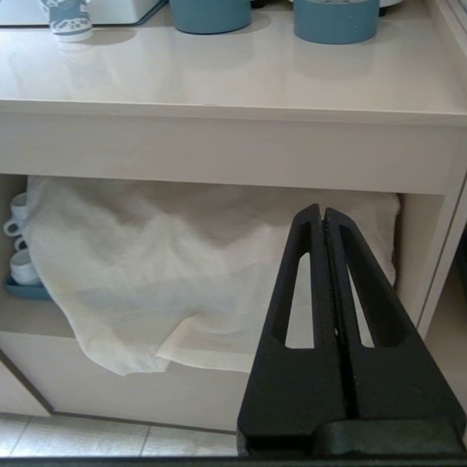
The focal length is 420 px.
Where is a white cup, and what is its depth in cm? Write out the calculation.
Location: (24, 273)
Opposite edges: (15, 253), (29, 285)
Apparent size = √((29 − 15)² + (285 − 253)²) = 35 px
Actual size ≈ 7.3 cm
Depth = focal length × actual size ÷ apparent size = 420 × 7.3 ÷ 35 = 87.6 cm
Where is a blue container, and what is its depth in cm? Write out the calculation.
Location: (333, 21)
Opposite edges: (294, 22), (377, 22)
Apparent size = 377 − 294 = 83 px
Actual size ≈ 11.3 cm
Depth = focal length × actual size ÷ apparent size = 420 × 11.3 ÷ 83 = 57.2 cm
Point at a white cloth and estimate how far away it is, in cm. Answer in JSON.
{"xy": [157, 253], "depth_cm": 76.1}
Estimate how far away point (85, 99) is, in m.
0.457
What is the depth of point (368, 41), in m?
0.570
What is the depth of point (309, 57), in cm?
53.4
